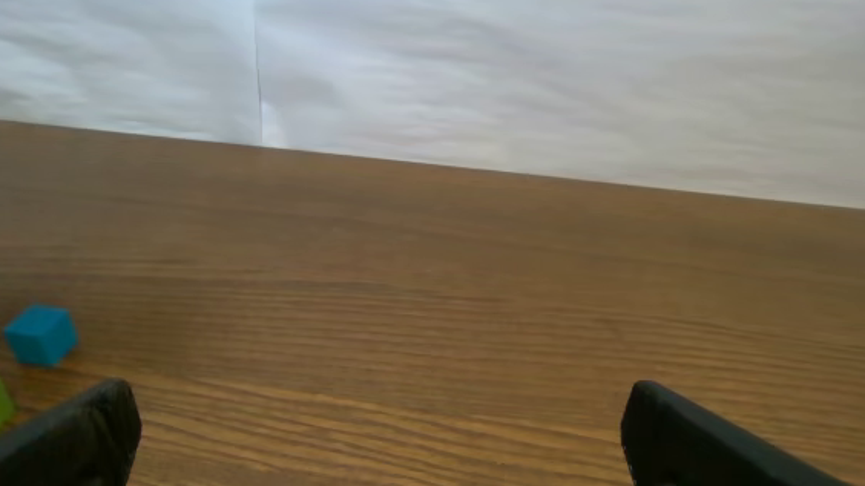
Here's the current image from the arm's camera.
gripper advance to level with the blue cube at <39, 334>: 17 centimeters
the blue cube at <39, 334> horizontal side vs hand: left
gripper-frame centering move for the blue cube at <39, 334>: 22 centimeters to the left, then 12 centimeters down
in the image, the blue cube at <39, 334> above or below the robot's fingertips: above
